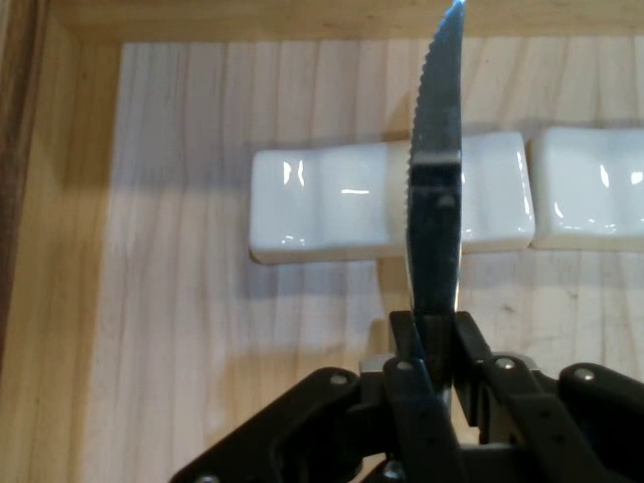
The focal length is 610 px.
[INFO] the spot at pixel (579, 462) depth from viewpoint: 95 millimetres.
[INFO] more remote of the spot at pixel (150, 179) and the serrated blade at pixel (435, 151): The spot at pixel (150, 179).
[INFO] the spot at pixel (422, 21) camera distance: 245 millimetres.
